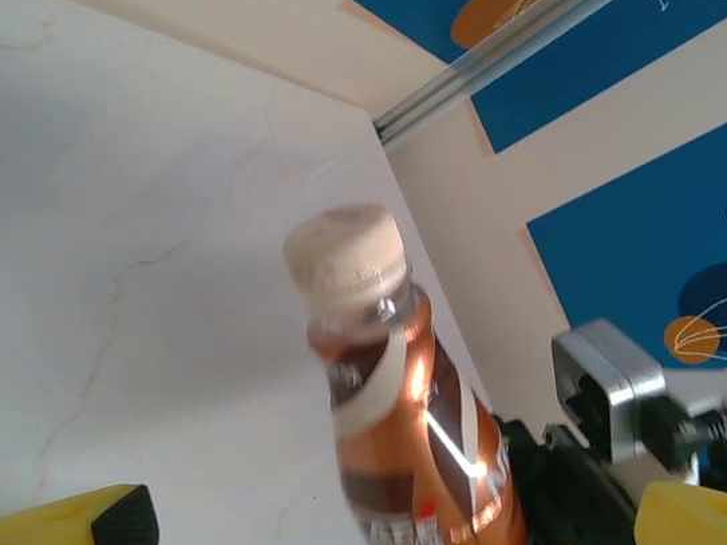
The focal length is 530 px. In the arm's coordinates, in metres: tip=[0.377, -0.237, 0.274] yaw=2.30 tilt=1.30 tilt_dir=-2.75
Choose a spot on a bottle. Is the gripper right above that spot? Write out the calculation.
Bottle: pixel (406, 435)
Going straight down, the gripper lands: left of the image
Offset right in the image ≈ 0.040 m
Offset up in the image ≈ 0.038 m
Image right, in the arm's axes = (cos(yaw), sin(yaw)) = (cos(2.30), sin(2.30)) = (-0.666, 0.746)
Image up, in the arm's axes = (-sin(yaw), cos(yaw)) = (-0.746, -0.666)
Move = offset right × image right + offset up × image up = 0.040 × (-0.666, 0.746) + 0.038 × (-0.746, -0.666) = (-0.055, 0.005) m
New position = tip + move = (0.377, -0.237) + (-0.055, 0.005) = (0.322, -0.232) m
Length of the move = √((-0.055)² + 0.005²) = 0.055 m
Lined up (within 0.02 m)? 0.055 ≥ 0.02, so no
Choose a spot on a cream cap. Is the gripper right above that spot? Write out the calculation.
Cream cap: pixel (344, 253)
Going straight down, the gripper lands: left of the image
Offset right in the image ≈ -0.008 m (measured in the arm's xy plane; from this camera angle, the point appears right of the landing spot)
Offset up in the image ≈ 0.065 m
Image right, in the arm's axes = (cos(yaw), sin(yaw)) = (cos(2.30), sin(2.30)) = (-0.666, 0.746)
Image up, in the arm's axes = (-sin(yaw), cos(yaw)) = (-0.746, -0.666)
Move = offset right × image right + offset up × image up = -0.008 × (-0.666, 0.746) + 0.065 × (-0.746, -0.666) = (-0.043, -0.049) m
New position = tip + move = (0.377, -0.237) + (-0.043, -0.049) = (0.334, -0.286) m
Length of the move = √((-0.043)² + (-0.049)²) = 0.065 m
Lined up (within 0.02 m)? 0.065 ≥ 0.02, so no
